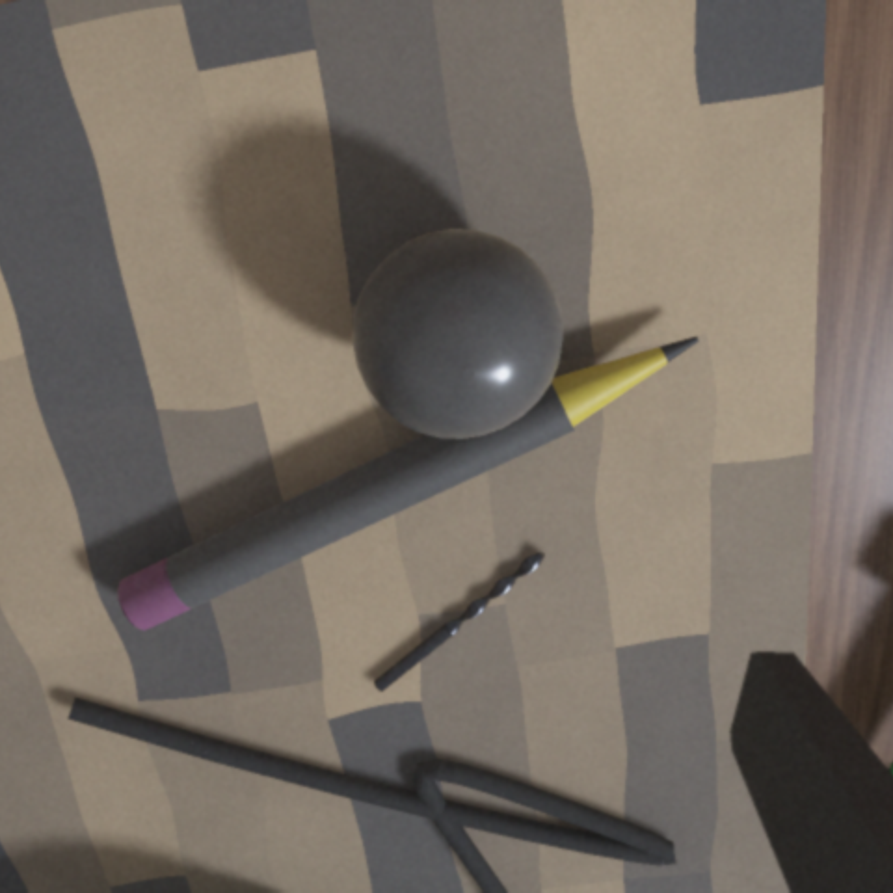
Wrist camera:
Is the drill bit at (454, 624) located on the left relative to the gripper in this image?
No.
In end-effector terms, how much left/right and up/down until the tool tip points at the ball at (458, 333)? Answer in inches.
Right: 1.0 inches / up: 0.0 inches.
How much lateral travel brings the tool tip in line with the marker at (373, 493)? Answer in inches.
Right: 0.5 inches.
How far is the ball at (458, 333) in front of your fingers, counting only the gripper's forward direction? Answer in inches.
3.8 inches.
